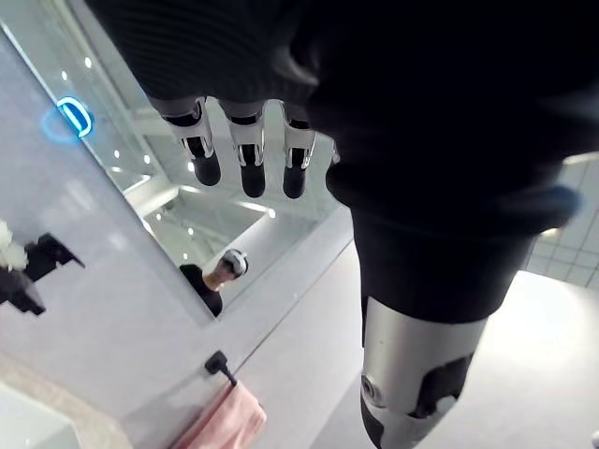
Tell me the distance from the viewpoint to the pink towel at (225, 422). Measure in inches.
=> That's 26.8 inches.
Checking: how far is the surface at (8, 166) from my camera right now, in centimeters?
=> Depth: 37.5 centimeters.
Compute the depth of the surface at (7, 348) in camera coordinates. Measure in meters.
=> It's 0.407 meters away.
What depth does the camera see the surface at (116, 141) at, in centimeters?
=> About 46.4 centimeters.
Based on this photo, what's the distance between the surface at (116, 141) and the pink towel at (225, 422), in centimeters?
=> Estimated: 65.4 centimeters.
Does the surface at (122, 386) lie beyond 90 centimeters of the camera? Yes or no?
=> No
